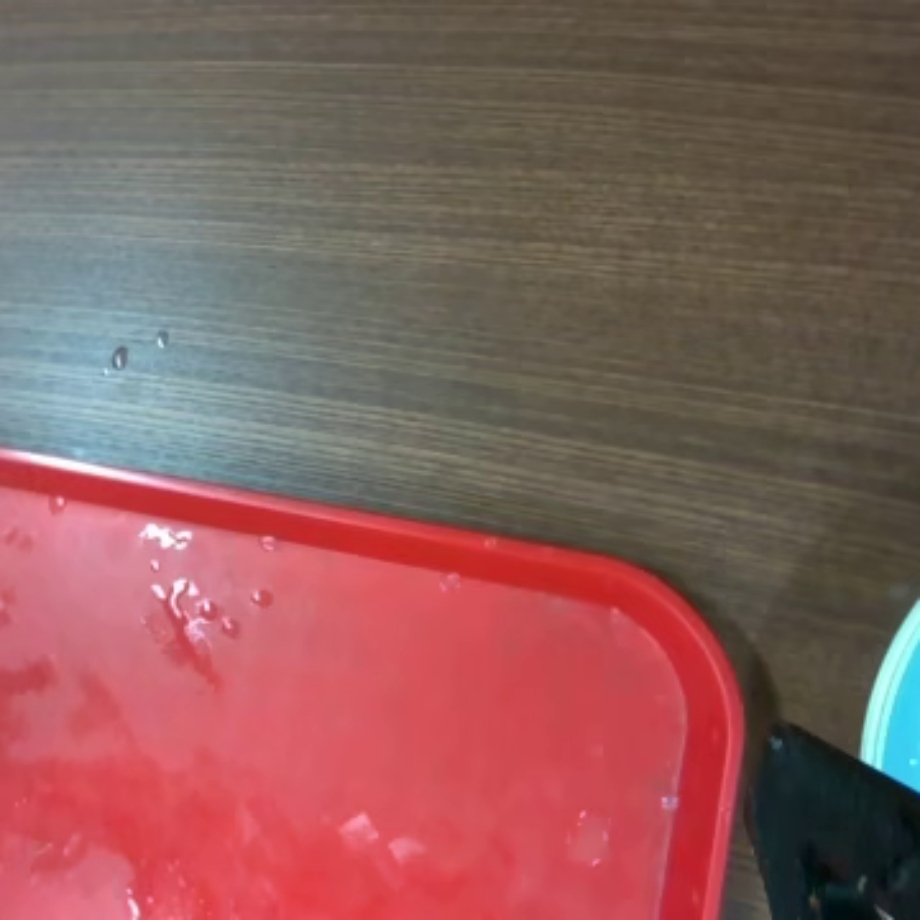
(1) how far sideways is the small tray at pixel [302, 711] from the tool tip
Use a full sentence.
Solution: The arm's lateral step to align the jaws with the small tray at pixel [302, 711] is 1.7 centimetres left.
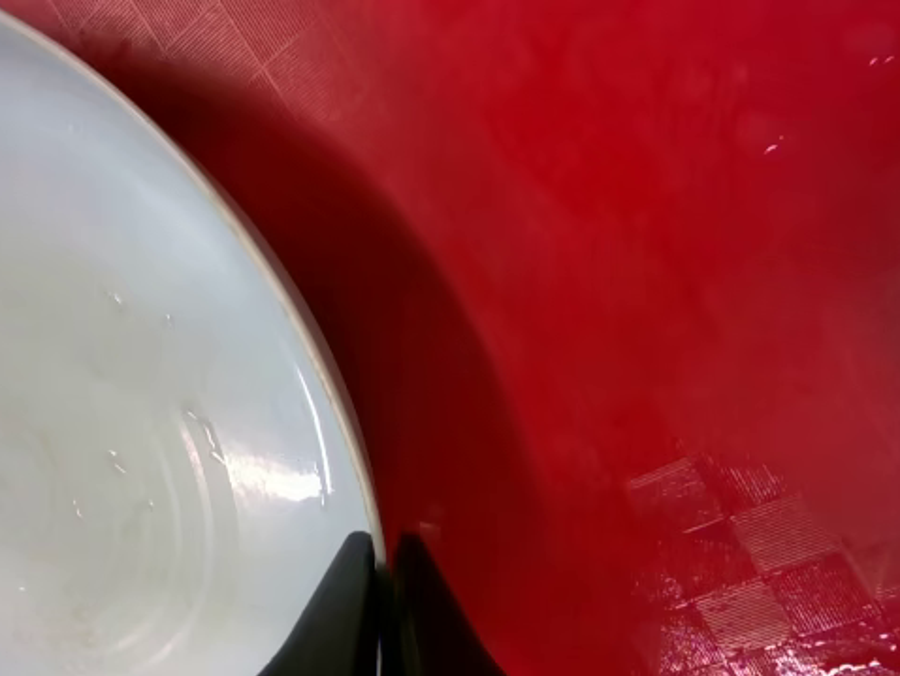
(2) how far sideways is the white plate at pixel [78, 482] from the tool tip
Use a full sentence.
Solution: The arm's lateral step to align the jaws with the white plate at pixel [78, 482] is 6.1 centimetres left.
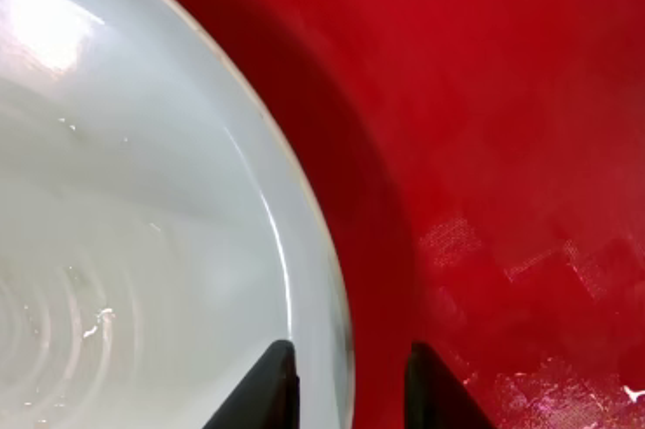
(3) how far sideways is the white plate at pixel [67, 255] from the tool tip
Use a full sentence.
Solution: The arm's lateral step to align the jaws with the white plate at pixel [67, 255] is 6.1 centimetres left.
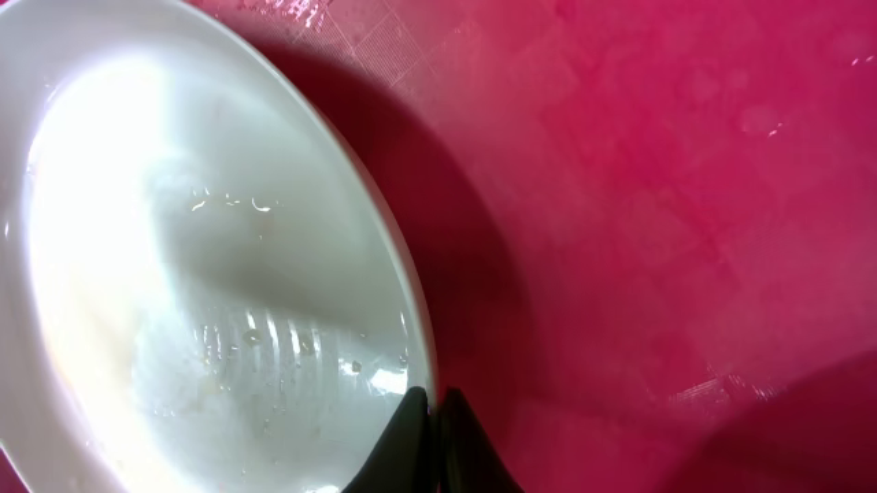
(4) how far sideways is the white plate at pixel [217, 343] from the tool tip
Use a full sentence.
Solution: The arm's lateral step to align the jaws with the white plate at pixel [217, 343] is 6.4 centimetres left.
